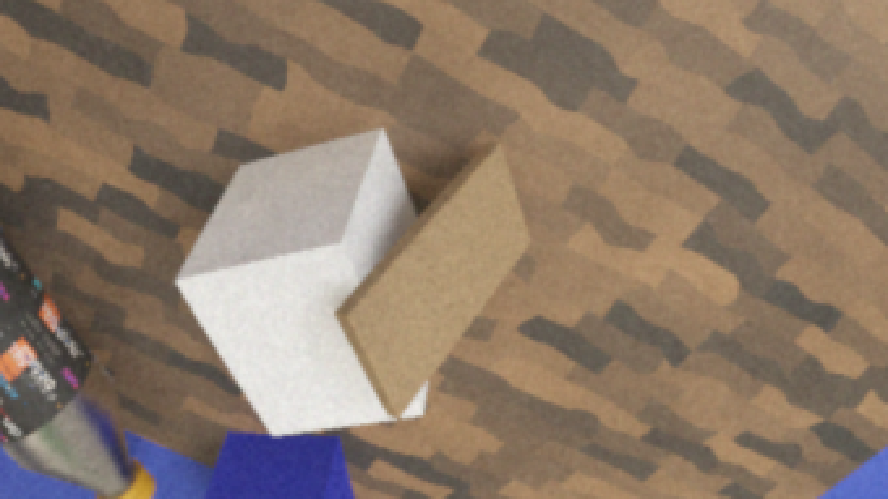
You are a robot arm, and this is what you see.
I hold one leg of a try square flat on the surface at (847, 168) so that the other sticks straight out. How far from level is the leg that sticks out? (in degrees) 90 degrees
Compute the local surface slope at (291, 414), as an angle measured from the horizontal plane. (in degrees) 0 degrees
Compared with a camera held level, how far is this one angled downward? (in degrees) 53 degrees
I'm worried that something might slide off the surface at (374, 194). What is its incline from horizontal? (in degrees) 90 degrees
